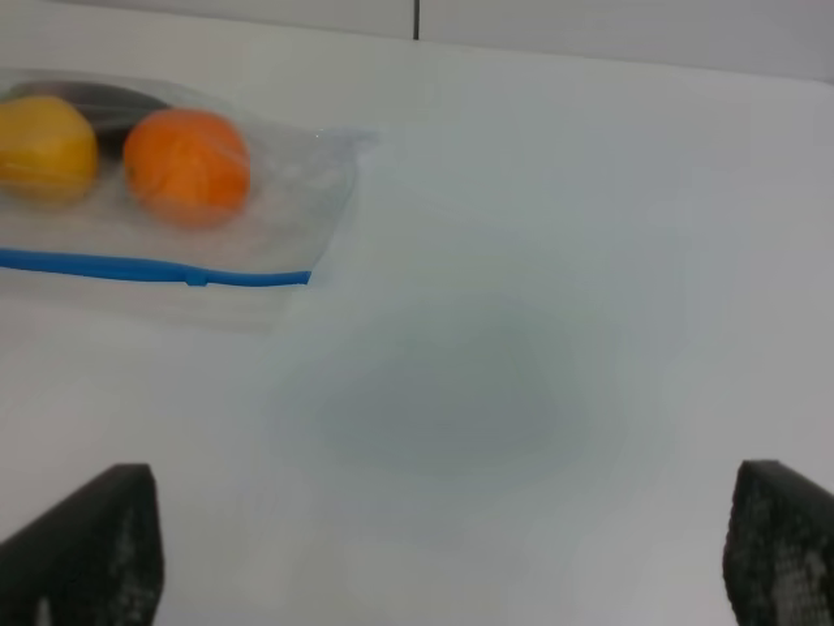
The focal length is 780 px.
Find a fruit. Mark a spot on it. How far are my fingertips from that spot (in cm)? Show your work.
Where the fingertips would meet: at (444, 519), depth ~ 12.0 cm
Fruit: at (186, 155), depth ~ 48.1 cm
Forward = object depth - fingertip depth = 48.1 - 12.0 = 36.1 cm
Right of the fingertips ~ -14.3 cm
Down from the fingertips ~ -12.9 cm
Total distance = sqrt(forward**2 + right**2 + down**2) = sqrt(36.1**2 + (-14.3)**2 + (-12.9)**2) = 40.9 cm
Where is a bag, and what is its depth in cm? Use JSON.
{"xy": [134, 179], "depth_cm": 49.3}
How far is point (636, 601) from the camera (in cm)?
37.2
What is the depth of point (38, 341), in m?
0.47
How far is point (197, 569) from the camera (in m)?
0.38
